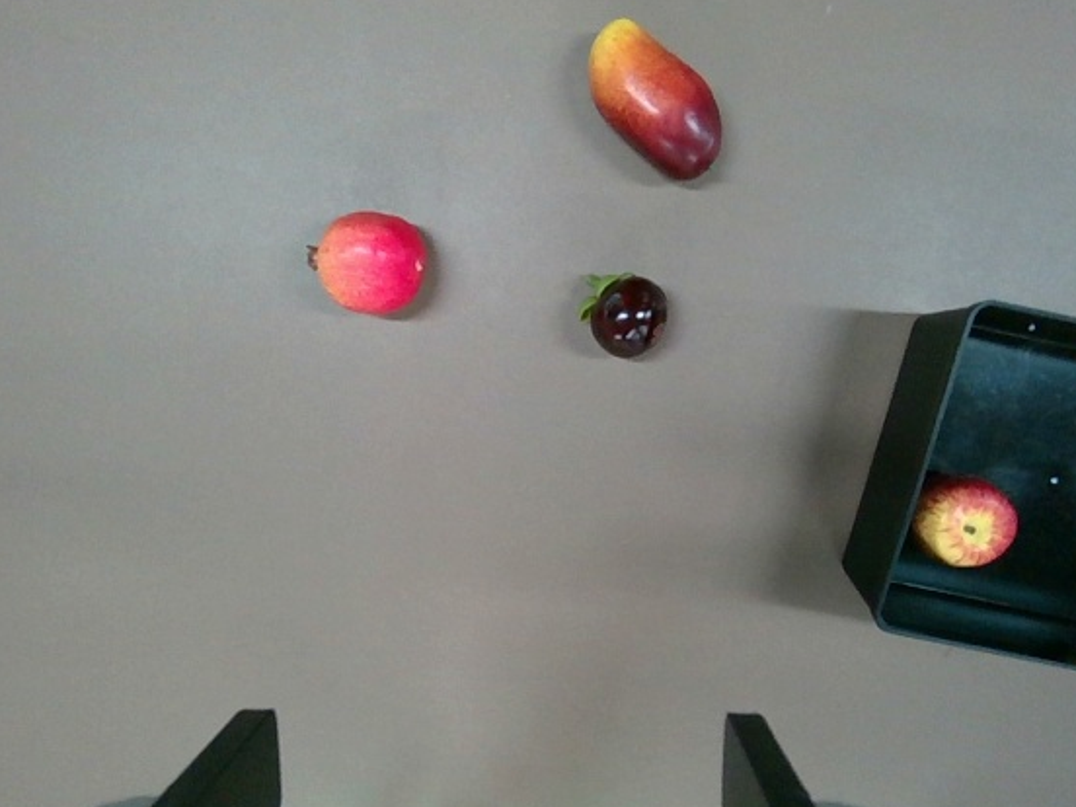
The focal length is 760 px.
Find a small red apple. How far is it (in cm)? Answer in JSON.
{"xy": [963, 525], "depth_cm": 56.6}
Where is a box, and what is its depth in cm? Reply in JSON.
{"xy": [999, 404], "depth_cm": 61.1}
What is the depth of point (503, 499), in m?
0.641
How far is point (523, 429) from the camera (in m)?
0.627
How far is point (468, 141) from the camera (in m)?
0.581
